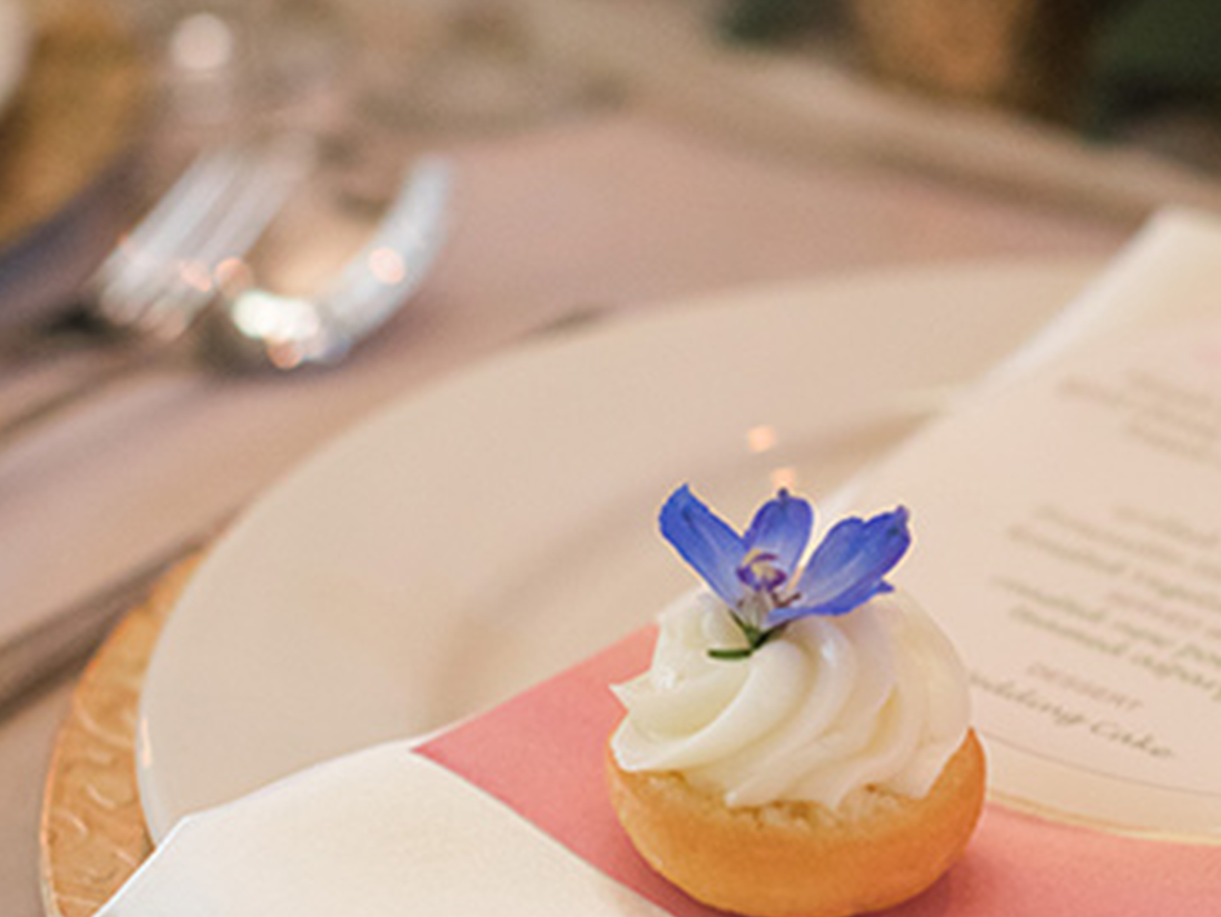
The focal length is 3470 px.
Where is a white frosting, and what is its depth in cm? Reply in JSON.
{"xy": [797, 704], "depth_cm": 41.6}
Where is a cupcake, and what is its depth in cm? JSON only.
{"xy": [797, 724], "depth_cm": 41.5}
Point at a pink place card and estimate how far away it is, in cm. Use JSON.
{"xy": [1082, 915], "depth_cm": 42.6}
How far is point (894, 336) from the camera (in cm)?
60.3
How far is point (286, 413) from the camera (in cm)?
64.8
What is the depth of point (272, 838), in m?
0.422
